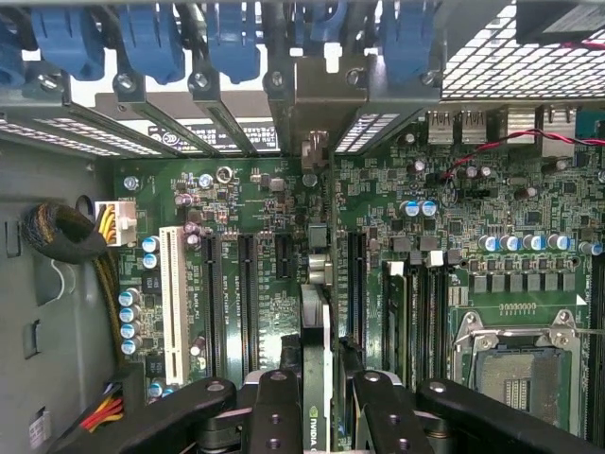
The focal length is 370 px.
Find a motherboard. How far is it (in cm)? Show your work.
Pixel: (457, 278)
Edge pixels: (120, 247), (594, 287)
Size in pixels = √((594 - 120)² + (287 - 247)²) = 476 px
Actual size ≈ 27.6 cm
Distance from the camera = focal length × actual size / size in pixels = 370 × 27.6 / 476 = 21.5 cm
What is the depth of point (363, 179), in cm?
21.1
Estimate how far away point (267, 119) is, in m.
0.134
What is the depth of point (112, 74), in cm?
9.9
